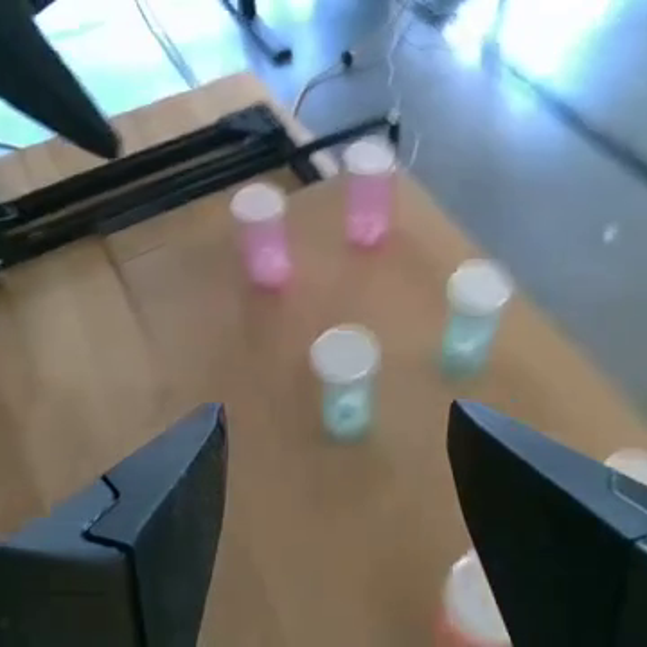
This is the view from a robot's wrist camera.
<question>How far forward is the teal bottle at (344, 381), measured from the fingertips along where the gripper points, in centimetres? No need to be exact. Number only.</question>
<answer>12</answer>
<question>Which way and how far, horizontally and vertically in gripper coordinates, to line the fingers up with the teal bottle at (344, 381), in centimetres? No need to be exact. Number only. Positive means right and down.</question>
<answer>1, 5</answer>
